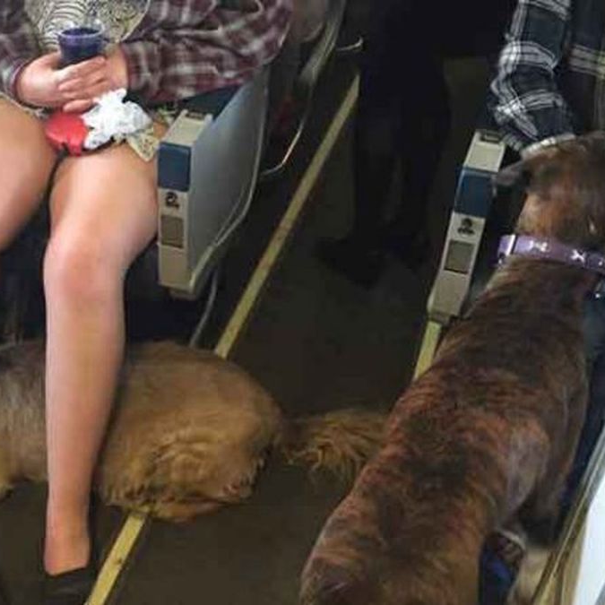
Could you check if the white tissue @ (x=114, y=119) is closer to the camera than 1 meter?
no
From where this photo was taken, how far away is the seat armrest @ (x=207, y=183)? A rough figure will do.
Its depth is about 2.3 meters.
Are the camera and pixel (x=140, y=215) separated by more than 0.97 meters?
yes
